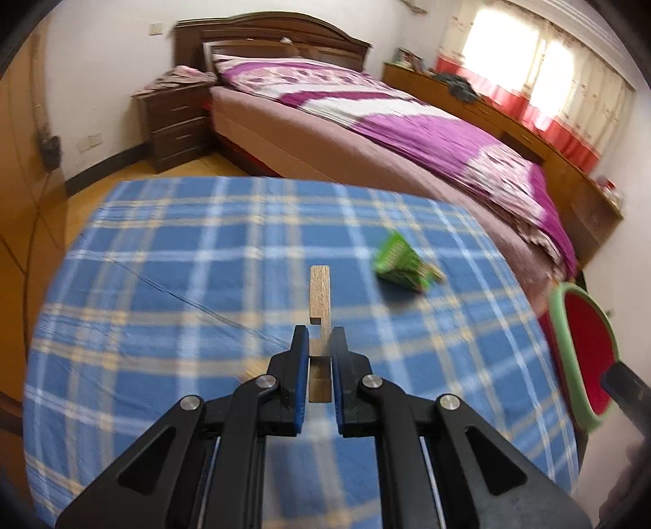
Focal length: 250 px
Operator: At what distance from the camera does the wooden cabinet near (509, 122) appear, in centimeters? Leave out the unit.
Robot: 181.5
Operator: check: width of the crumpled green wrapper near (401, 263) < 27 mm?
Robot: no
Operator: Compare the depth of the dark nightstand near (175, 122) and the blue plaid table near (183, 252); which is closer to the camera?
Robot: blue plaid table
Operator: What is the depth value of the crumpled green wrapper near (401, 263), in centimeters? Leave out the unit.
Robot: 23.6
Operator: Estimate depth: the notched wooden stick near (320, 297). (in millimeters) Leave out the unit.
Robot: 133
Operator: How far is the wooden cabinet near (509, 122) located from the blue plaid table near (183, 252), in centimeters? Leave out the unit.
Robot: 314.6
